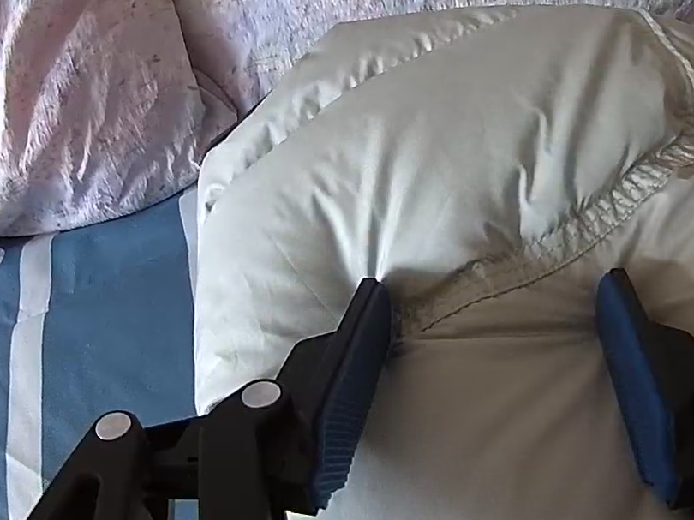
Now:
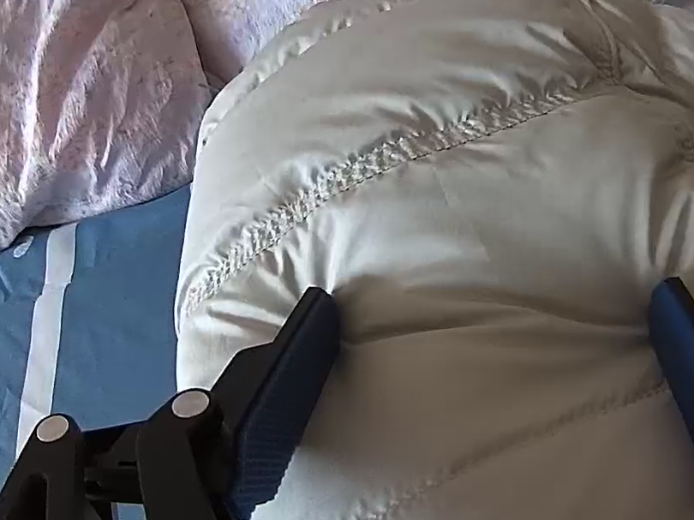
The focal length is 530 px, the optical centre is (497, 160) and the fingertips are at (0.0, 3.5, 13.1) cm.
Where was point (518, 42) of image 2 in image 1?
[606, 83]
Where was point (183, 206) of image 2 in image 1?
[175, 224]
